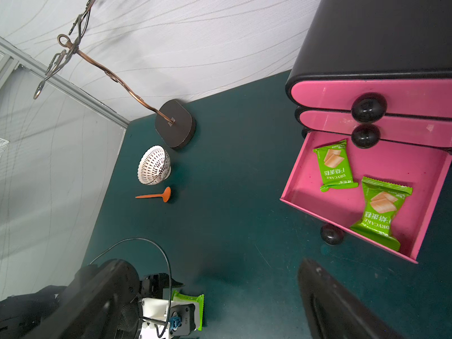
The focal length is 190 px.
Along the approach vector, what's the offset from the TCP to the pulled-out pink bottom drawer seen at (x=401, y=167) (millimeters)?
roughly 195 millimeters

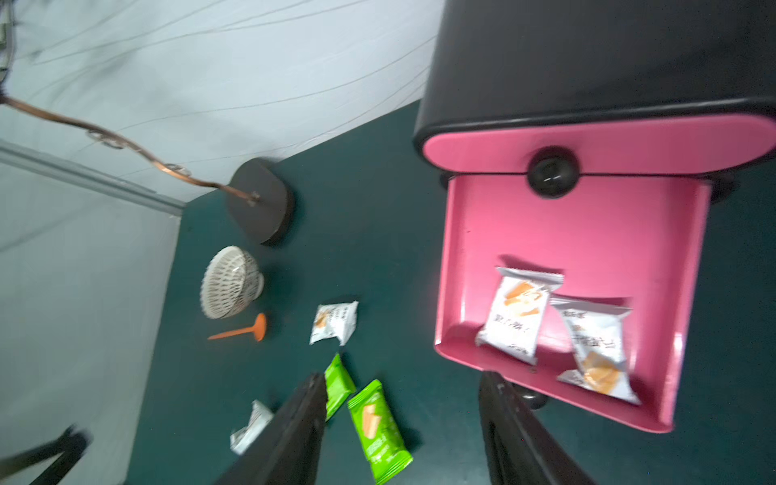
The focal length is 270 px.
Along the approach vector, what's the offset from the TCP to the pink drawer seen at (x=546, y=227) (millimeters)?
roughly 162 millimeters

